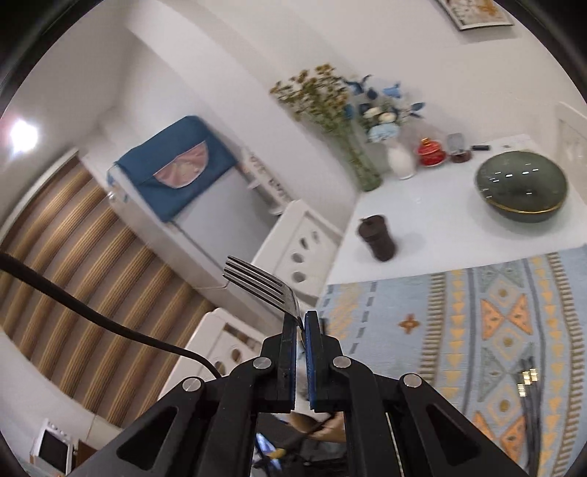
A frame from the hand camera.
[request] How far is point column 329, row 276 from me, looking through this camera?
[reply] About 64.9 cm.
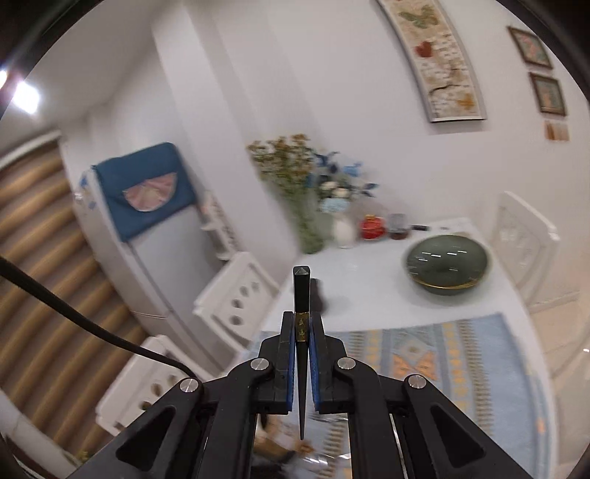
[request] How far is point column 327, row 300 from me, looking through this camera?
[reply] About 71.3 cm.
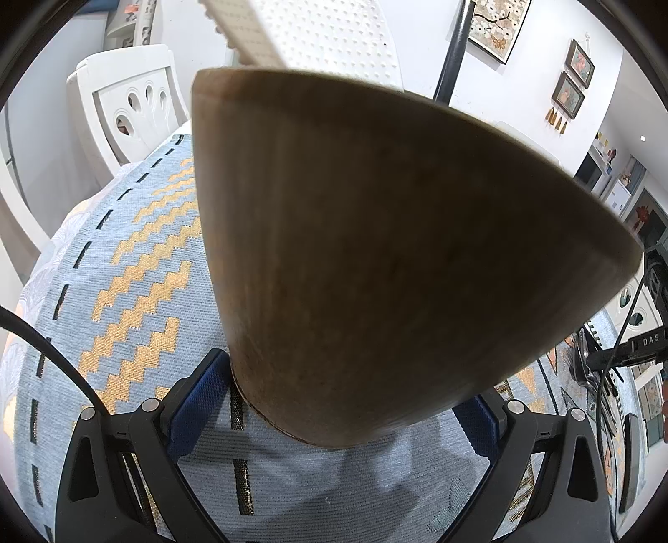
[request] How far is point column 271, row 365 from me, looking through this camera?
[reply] About 6.7 cm.
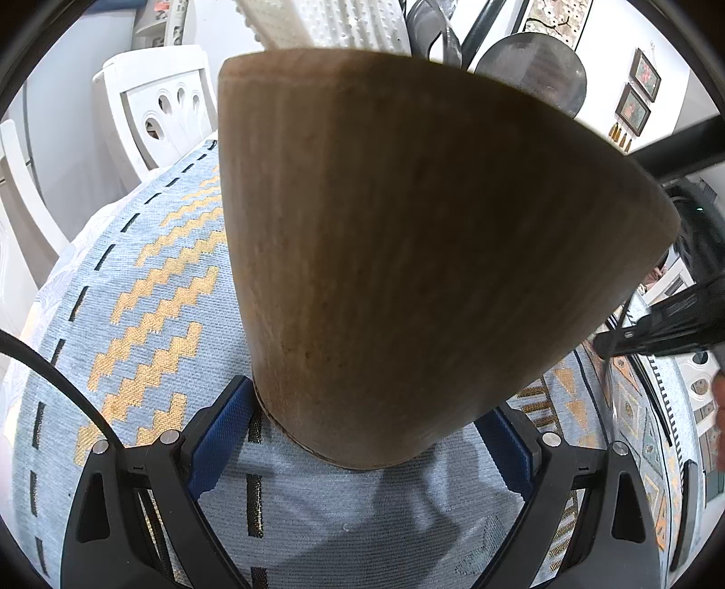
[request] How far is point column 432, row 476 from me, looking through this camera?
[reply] About 10.2 cm.
